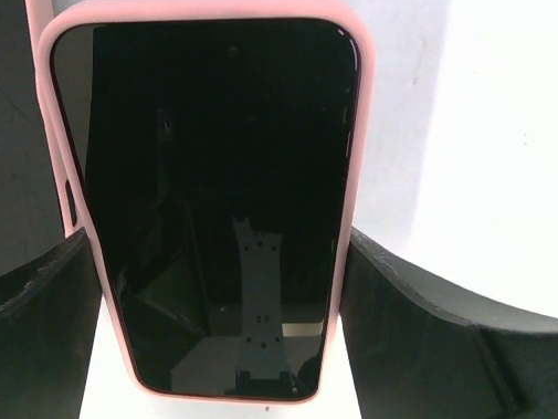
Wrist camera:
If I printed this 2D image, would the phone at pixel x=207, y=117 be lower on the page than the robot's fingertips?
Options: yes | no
no

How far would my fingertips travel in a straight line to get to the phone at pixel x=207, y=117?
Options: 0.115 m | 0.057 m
0.057 m

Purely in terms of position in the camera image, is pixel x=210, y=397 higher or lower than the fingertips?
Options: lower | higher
lower

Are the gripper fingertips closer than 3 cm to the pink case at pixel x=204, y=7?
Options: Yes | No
No

